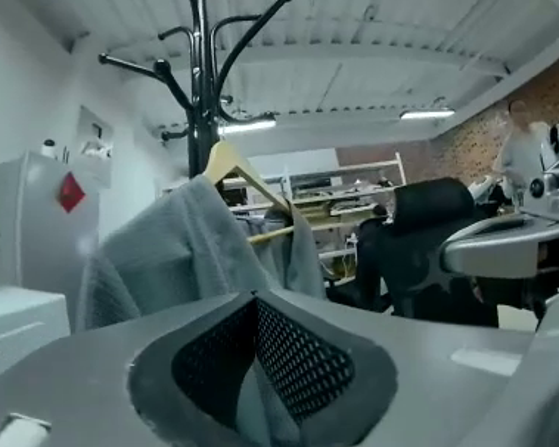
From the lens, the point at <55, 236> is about 0.678 meters away.
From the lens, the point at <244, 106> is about 2.860 meters away.
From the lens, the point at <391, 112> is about 3.487 meters away.
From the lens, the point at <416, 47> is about 1.935 meters away.
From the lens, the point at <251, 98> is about 2.661 meters away.
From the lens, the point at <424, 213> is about 0.812 meters away.
